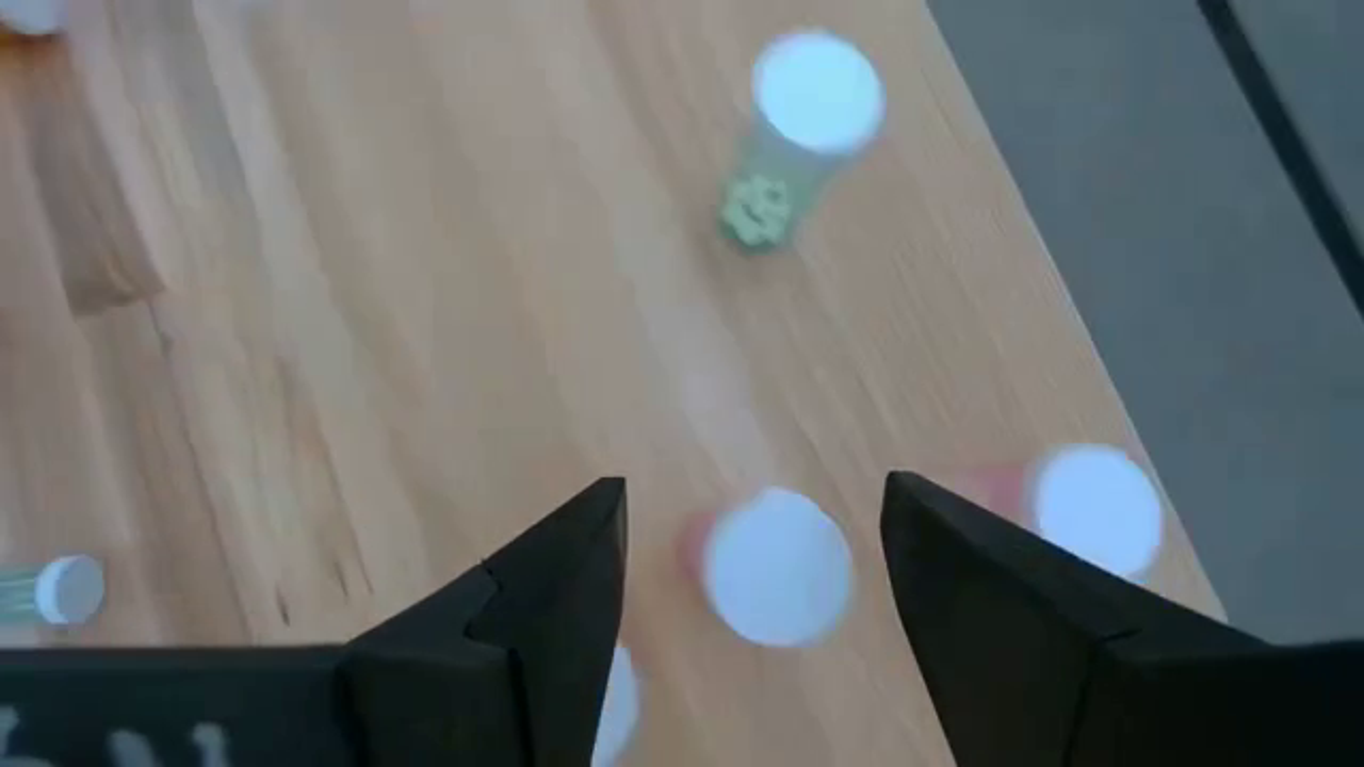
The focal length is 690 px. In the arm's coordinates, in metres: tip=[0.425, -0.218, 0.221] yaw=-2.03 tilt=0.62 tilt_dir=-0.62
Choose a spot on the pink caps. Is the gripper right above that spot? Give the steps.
Pink caps: at (778, 565)
Going straight down, the gripper lands at: (741, 511)
Error right in the image ≈ 0.007 m
Error up in the image ≈ -0.010 m
Image right, in the arm's axes = (cos(yaw), sin(yaw)) = (cos(-2.03), sin(-2.03)) = (-0.443, -0.896)
Image up, in the arm's axes = (-sin(yaw), cos(yaw)) = (0.896, -0.443)
Move = error right * image right + error up * image up = 0.007 * (-0.443, -0.896) + (-0.010) * (0.896, -0.443) = (-0.012, -0.002) m
Goal = tip + move = (0.425, -0.218) + (-0.012, -0.002) = (0.413, -0.220) m
Distance to move = sqrt((-0.012)^2 + (-0.002)^2) = 0.012 m
Lined up (within 0.02 m)? 0.012 < 0.02, so yes
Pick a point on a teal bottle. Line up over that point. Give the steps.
Teal bottle: at (793, 131)
Going straight down, the gripper lands at: (741, 511)
Error right in the image ≈ 0.012 m
Error up in the image ≈ 0.075 m
Image right, in the arm's axes = (cos(yaw), sin(yaw)) = (cos(-2.03), sin(-2.03)) = (-0.443, -0.896)
Image up, in the arm's axes = (-sin(yaw), cos(yaw)) = (0.896, -0.443)
Move = error right * image right + error up * image up = 0.012 * (-0.443, -0.896) + 0.075 * (0.896, -0.443) = (0.062, -0.044) m
Goal = tip + move = (0.425, -0.218) + (0.062, -0.044) = (0.487, -0.262) m
Distance to move = sqrt(0.062^2 + (-0.044)^2) = 0.076 m
Lined up already (within 0.02 m)? 0.076 >= 0.02, so no
